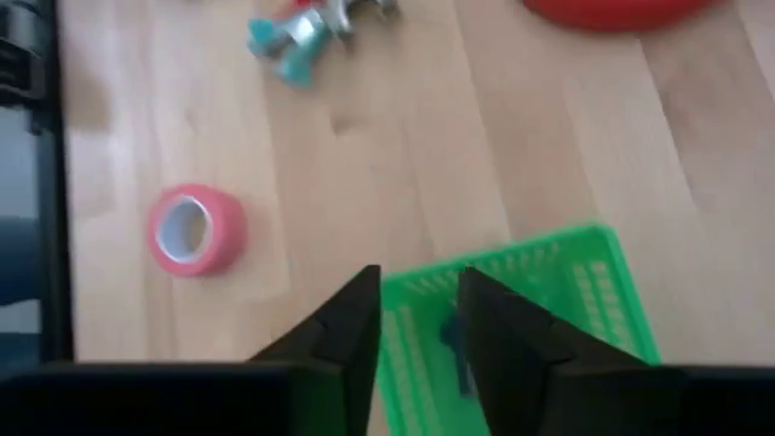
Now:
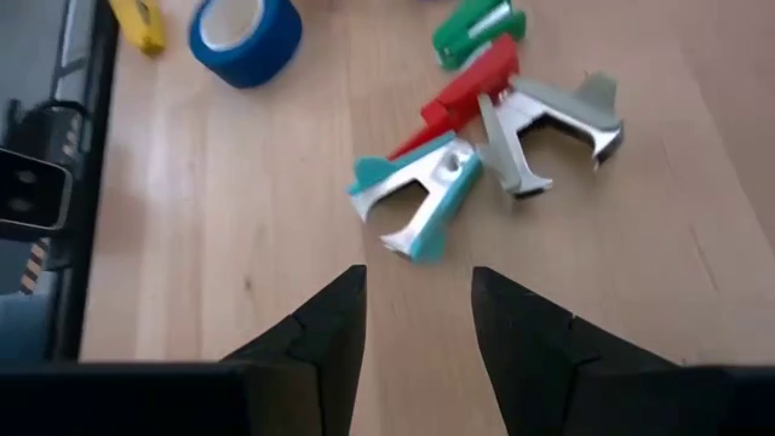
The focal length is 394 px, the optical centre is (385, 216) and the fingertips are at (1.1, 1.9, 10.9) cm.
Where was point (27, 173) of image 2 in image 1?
[5, 51]
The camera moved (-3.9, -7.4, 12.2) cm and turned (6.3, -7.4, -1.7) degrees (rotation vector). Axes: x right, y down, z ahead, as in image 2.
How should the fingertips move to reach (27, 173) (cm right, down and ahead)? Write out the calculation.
Match in image 1: (5, 51)
Lens distortion: small
Corrected for the turn = (5, 51) rotated by (-6.3, 7.4, 1.7) degrees = (108, 105)
Parallax in x = 108 - 27 = 81 px
Pixels from centre = 108 - 385 = -277 px
Depth = (focal length * move right - pixels from centre * move ahead) / parallax = (394 * (-3.9) - (-277) * 12.2) / 81 = (-1536.6 - (-3379.4)) / 81 = 1842.8 / 81 = 22.8 cm
Right of the camera: about -21.0 cm
Down from the camera: about -2.5 cm
Offset = (right, down, depth) - fingertips = (-21.0, -2.5, 22.8) - (1.1, 1.9, 10.9) = (-22.1, -4.4, 11.9) cm
Between the fingers? no
